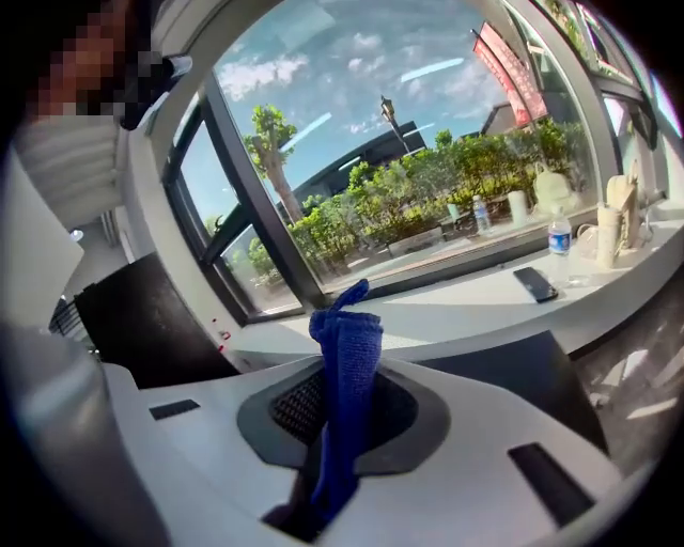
Q1. What's the distance from my viewpoint to point 352,155?
A1. 566 millimetres

Q2. Range to the cloth located at 347,374?
A2. 83 millimetres

Q3. At what distance from the camera does the curved white sill located at 450,311 appear?
A3. 449 millimetres

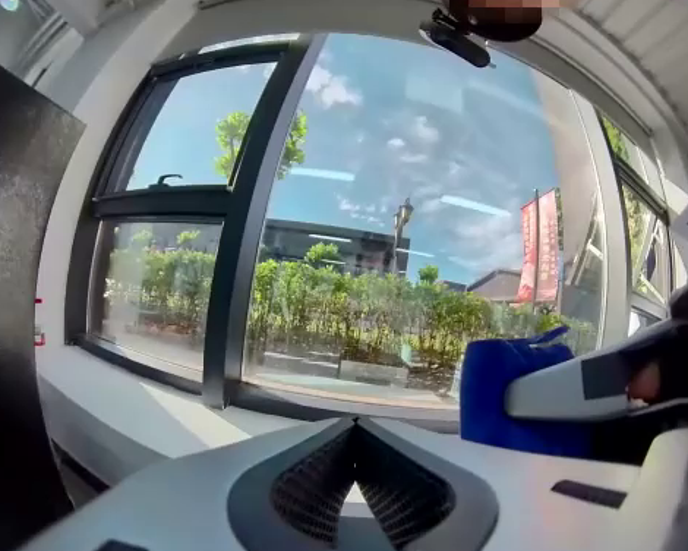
Q4. What's the distance from my viewpoint to the cloth located at 483,392?
A4. 115 millimetres

Q5. Range to point 425,408?
A5. 673 millimetres

Q6. At what distance from the camera does point 353,328 appear?
A6. 732 millimetres

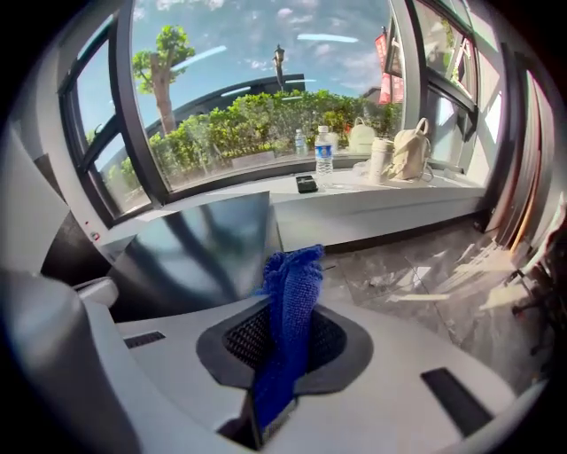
Q7. What's the distance from my viewpoint to the cloth located at 288,301?
A7. 81 millimetres

Q8. Range to the glossy fridge located at 205,248?
A8. 192 millimetres

Q9. At what distance from the camera does point 348,216 appear?
A9. 546 millimetres

